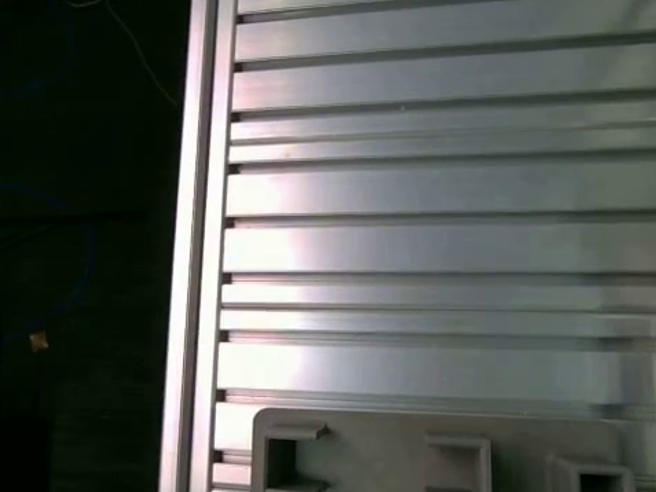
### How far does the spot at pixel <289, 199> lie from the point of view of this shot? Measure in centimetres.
36.2 cm.

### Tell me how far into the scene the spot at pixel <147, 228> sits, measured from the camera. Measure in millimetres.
1209 mm.

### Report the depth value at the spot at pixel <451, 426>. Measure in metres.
0.333 m.

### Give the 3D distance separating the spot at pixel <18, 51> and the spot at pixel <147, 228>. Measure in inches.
22.2 in.

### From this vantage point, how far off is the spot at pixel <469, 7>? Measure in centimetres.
37.7 cm.

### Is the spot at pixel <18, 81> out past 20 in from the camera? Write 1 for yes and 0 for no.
1

